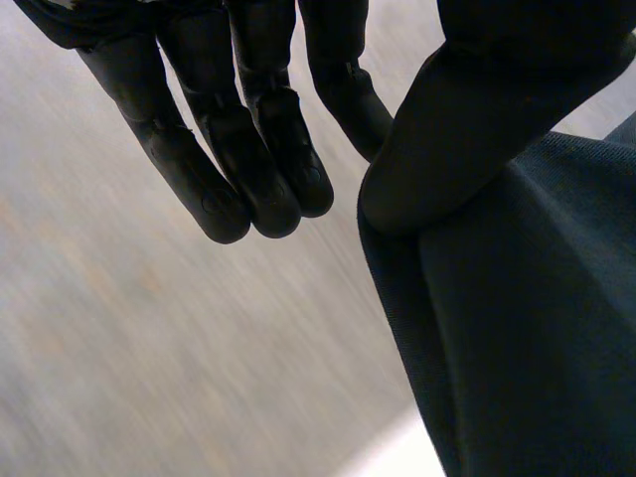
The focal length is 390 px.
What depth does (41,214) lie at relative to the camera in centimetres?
51.7

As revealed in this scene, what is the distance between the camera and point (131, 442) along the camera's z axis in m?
0.532

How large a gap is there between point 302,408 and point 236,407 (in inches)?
3.86

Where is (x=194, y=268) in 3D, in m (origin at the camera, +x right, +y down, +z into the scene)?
(-0.181, 0.039, 0.565)

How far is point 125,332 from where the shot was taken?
54.0cm

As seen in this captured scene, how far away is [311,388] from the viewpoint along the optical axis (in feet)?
1.927

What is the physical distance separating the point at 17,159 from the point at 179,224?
220mm

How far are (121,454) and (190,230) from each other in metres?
0.321

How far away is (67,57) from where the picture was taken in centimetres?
52.2

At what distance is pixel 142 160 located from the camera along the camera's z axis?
21.58 inches

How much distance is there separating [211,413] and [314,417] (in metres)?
0.151

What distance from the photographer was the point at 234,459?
55.4 cm

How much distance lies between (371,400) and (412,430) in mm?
91

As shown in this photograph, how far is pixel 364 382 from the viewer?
60.6 centimetres

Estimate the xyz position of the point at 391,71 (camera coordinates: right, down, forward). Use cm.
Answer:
(11.0, -26.1, 59.3)

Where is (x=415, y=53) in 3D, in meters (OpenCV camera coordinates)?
(0.150, -0.292, 0.601)

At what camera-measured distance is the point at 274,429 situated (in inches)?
22.46

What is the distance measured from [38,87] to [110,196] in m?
0.167
